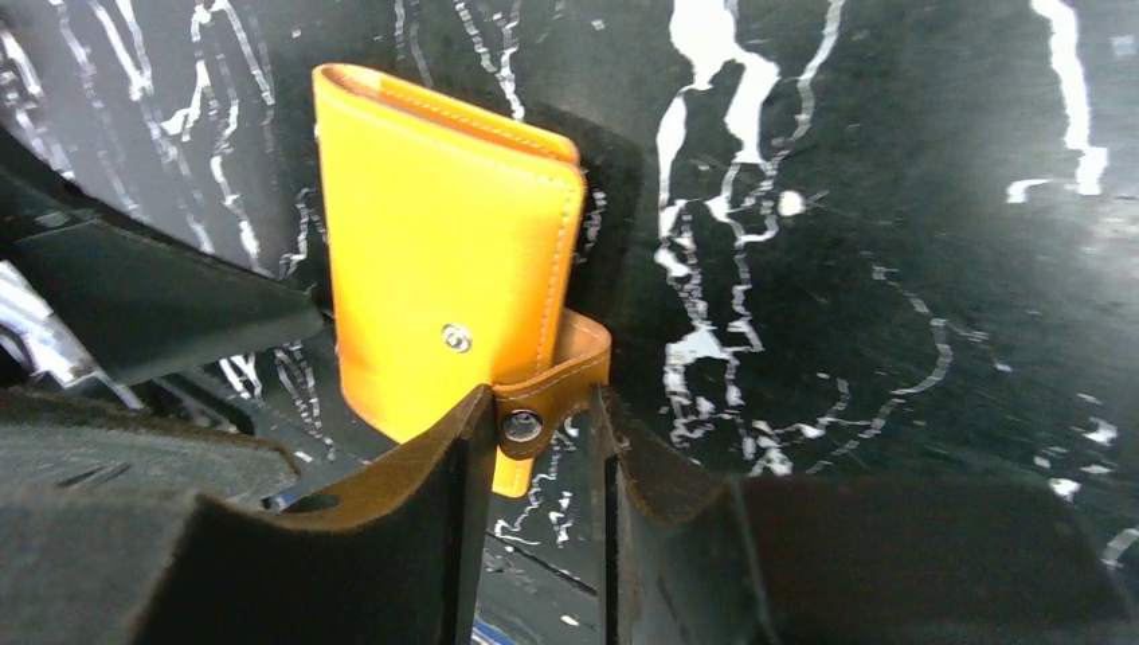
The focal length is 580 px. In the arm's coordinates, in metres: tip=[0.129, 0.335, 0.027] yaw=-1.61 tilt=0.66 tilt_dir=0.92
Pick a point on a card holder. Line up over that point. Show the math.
Card holder: at (453, 182)
Going straight down, the gripper lands at: (539, 397)
Error right in the picture ≈ -0.018 m
Error up in the picture ≈ 0.053 m
Picture right, in the arm's axes = (cos(yaw), sin(yaw)) = (cos(-1.61), sin(-1.61)) = (-0.039, -0.999)
Picture up, in the arm's axes = (-sin(yaw), cos(yaw)) = (0.999, -0.039)
Move = error right * picture right + error up * picture up = -0.018 * (-0.039, -0.999) + 0.053 * (0.999, -0.039) = (0.054, 0.016) m
New position = tip + move = (0.129, 0.335) + (0.054, 0.016) = (0.183, 0.351) m
Length of the move = sqrt(0.054^2 + 0.016^2) = 0.056 m
Lined up to begin with (within 0.02 m)? 0.056 >= 0.02, so no
